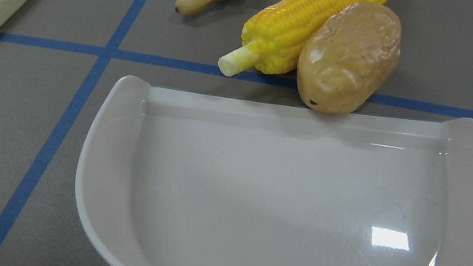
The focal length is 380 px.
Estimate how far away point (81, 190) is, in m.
0.204
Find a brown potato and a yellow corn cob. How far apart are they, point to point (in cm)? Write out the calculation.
Brown potato: pixel (351, 55), depth ≈ 23.6 cm
Yellow corn cob: pixel (274, 34), depth ≈ 25.6 cm
Difference in the image plane ≈ 5.1 cm
Depth difference = 25.6 - 23.6 = 2.0 cm
Total distance = √(difference in the image plane² + depth difference²) = √(5.1² + 2.0²) = 5.5 cm
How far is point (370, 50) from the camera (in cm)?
23.9
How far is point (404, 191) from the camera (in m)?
0.240
